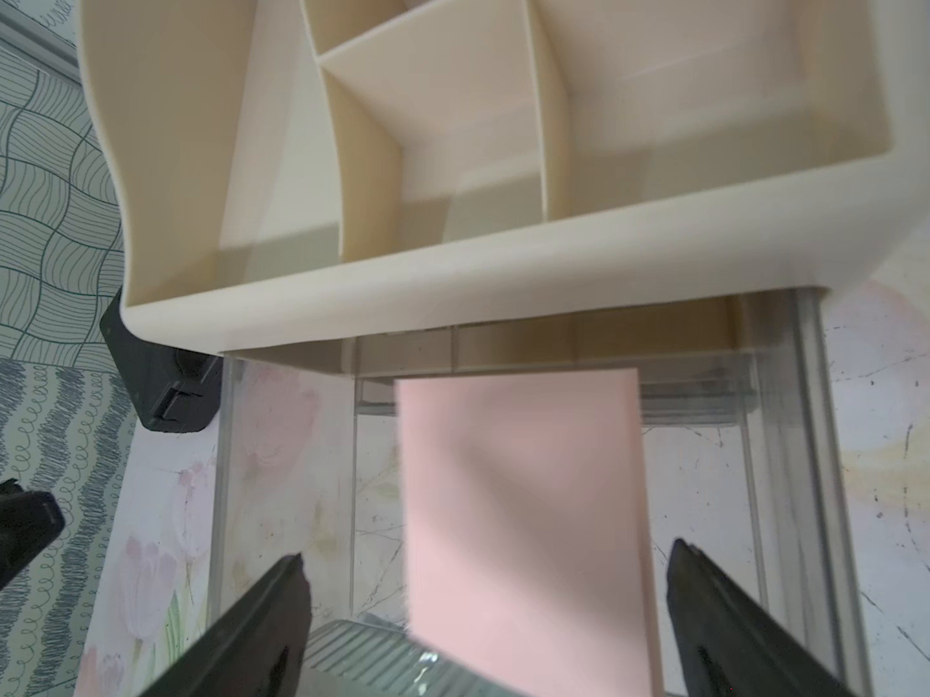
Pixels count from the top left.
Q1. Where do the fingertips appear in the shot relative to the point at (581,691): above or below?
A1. above

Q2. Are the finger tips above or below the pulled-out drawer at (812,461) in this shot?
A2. below

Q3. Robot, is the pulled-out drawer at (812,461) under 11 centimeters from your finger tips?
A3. yes

